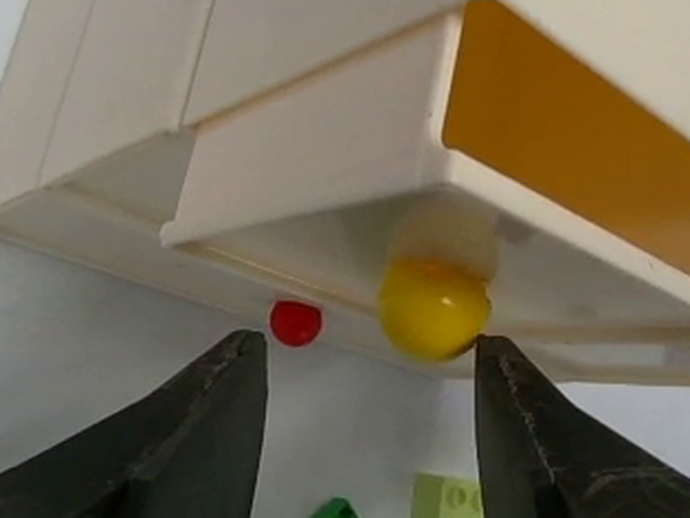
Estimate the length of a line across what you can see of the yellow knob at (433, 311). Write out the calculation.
True size ≈ 1.8 cm
Endpoints: (380, 294), (482, 328)
Size in the image = √((482 - 380)² + (328 - 294)²) = 108 px
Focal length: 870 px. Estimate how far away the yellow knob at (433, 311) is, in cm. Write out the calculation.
Depth = focal length × true size / size in the image = 870 × 1.8 / 108 = 14.5 cm
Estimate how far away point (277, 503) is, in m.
0.351
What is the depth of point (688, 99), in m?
0.130
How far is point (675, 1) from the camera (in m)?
0.131
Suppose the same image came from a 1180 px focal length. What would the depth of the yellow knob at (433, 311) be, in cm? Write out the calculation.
Depth = focal length × true size / size in the image = 1180 × 1.8 / 108 = 19.7 cm
